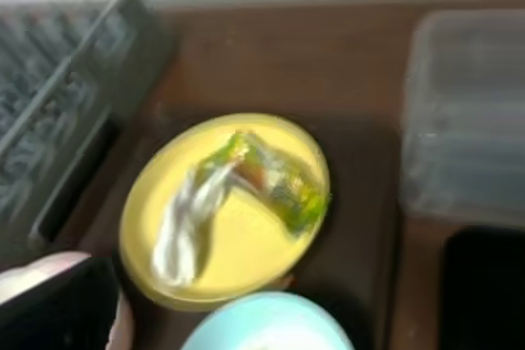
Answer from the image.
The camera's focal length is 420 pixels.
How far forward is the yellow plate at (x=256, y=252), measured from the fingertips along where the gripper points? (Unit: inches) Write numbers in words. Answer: eight inches
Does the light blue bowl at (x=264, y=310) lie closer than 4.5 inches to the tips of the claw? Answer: nope
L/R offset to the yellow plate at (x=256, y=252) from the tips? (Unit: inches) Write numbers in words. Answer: left two inches
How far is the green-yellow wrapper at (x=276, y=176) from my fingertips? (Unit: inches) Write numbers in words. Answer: eleven inches
